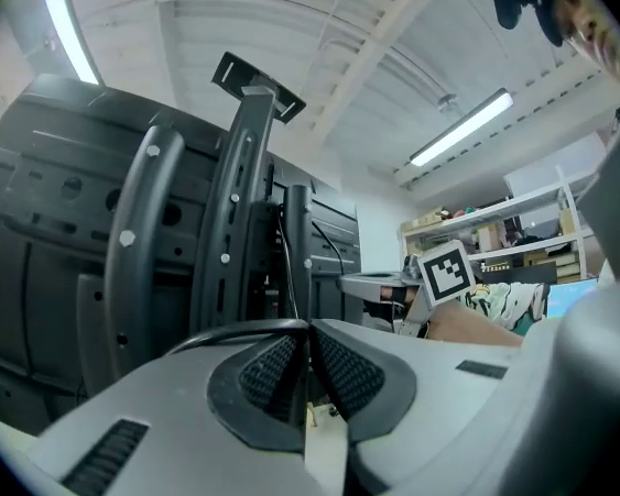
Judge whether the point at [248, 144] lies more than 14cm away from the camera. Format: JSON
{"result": true}

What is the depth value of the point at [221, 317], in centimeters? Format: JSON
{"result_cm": 19.6}

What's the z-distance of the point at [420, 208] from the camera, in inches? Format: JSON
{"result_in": 112.8}

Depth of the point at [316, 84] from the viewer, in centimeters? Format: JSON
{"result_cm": 110.5}

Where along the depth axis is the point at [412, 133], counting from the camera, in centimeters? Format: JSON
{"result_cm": 160.2}

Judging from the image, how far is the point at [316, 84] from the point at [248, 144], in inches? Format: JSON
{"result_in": 62.4}

